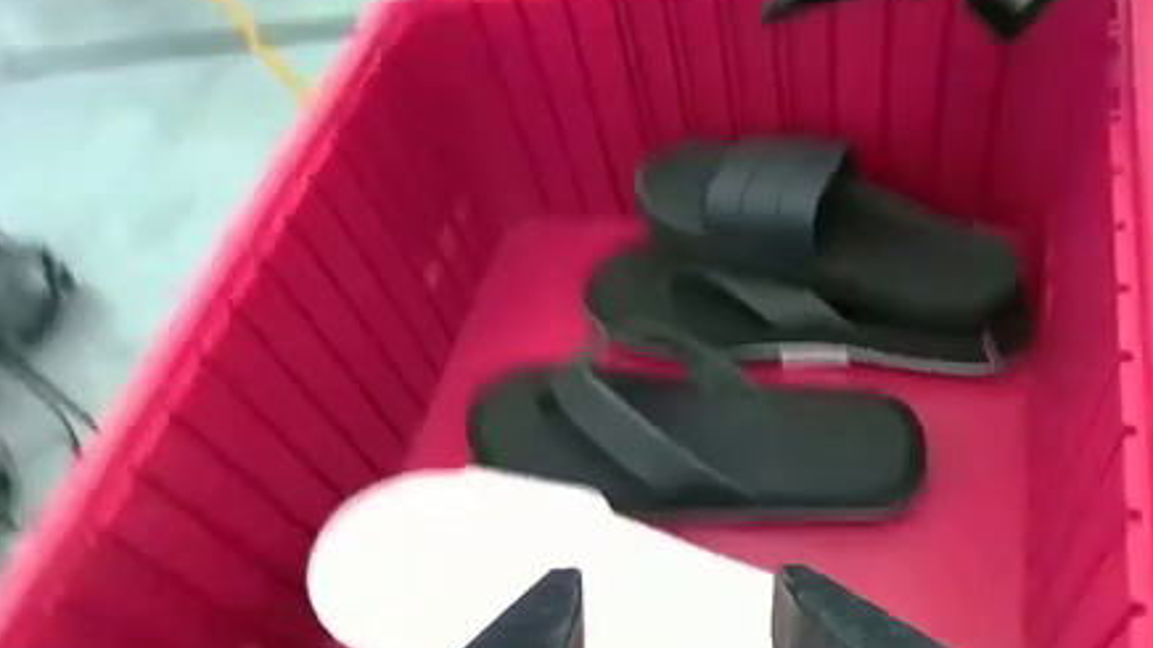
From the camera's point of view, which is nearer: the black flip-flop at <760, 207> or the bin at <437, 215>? Closer: the black flip-flop
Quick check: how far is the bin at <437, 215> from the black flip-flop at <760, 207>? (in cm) My estimate is 24.8 centimeters.
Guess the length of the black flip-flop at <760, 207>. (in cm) It's about 24.4 centimeters long.
